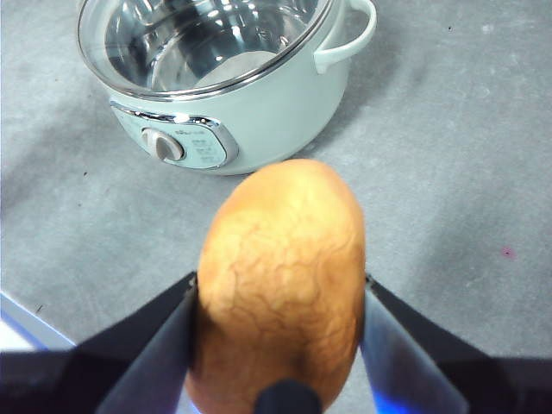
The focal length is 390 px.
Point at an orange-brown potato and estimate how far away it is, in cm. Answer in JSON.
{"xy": [280, 277], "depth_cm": 9.6}
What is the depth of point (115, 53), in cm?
37.0
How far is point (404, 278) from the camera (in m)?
0.345
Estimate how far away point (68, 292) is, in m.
0.398
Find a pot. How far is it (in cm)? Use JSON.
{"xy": [259, 104], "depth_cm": 32.1}
